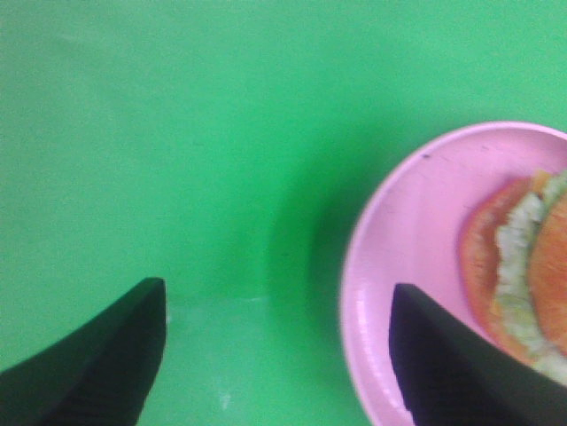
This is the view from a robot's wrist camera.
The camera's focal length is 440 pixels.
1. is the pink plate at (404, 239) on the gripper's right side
Yes
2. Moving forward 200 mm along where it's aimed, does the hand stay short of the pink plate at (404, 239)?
No
